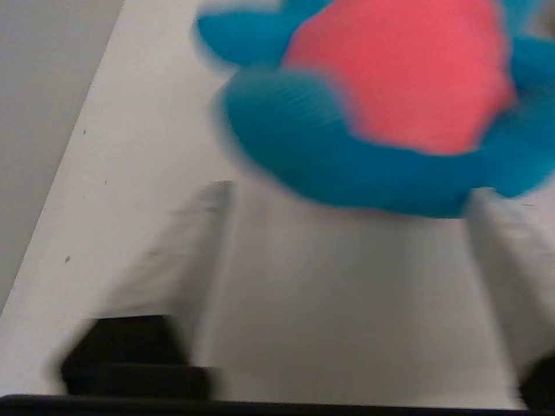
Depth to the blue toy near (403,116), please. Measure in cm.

The camera is 13.2 centimetres from the blue toy near (403,116).

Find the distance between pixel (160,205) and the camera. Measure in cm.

Depth: 18.3 centimetres.

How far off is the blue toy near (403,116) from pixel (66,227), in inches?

Somewhere around 6.3 inches.

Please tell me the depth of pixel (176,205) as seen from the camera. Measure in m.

About 0.182 metres.

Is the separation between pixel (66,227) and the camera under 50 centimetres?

Yes.

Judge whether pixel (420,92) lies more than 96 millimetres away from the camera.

Yes.

